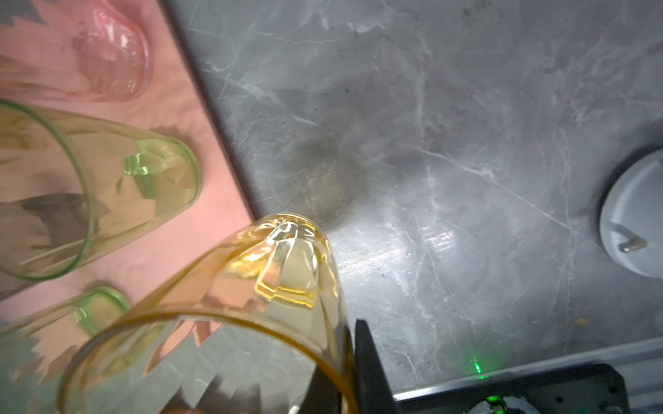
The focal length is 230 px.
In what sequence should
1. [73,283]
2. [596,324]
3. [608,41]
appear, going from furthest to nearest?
1. [73,283]
2. [596,324]
3. [608,41]

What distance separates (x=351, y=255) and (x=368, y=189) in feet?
0.182

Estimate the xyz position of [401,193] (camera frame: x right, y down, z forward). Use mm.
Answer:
(48, -6, 186)

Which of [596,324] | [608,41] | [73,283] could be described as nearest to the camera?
[608,41]

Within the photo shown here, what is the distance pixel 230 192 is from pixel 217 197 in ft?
0.044

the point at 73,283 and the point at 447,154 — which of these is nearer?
the point at 447,154

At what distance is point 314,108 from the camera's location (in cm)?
18.1

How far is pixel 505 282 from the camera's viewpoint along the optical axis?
0.190m

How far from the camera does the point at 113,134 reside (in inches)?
5.37

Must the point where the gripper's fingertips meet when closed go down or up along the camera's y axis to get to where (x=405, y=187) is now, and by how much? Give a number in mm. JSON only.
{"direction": "up", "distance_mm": 61}

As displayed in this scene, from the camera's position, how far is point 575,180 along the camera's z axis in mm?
170

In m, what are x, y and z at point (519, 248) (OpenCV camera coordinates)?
(0.140, 0.034, 0.184)

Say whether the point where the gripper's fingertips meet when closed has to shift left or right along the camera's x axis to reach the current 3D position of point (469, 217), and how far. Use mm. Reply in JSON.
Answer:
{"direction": "right", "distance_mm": 100}

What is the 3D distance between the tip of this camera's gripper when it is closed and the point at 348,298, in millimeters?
117

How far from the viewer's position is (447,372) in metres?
0.212

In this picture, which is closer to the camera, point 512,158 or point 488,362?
point 512,158

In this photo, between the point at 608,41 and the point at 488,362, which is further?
the point at 488,362

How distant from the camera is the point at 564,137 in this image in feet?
0.543

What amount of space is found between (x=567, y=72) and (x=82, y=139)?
0.292 metres

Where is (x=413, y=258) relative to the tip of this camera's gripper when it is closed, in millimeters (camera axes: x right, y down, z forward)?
(59, -6, 100)

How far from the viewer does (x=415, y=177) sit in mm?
182

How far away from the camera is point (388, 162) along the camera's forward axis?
0.182 m

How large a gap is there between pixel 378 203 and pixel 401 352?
132mm

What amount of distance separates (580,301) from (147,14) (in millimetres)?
400

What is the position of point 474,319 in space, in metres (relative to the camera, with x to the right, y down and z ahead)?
(0.114, 0.094, 0.199)

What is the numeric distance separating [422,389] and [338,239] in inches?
6.13

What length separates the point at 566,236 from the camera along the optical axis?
17.8 cm
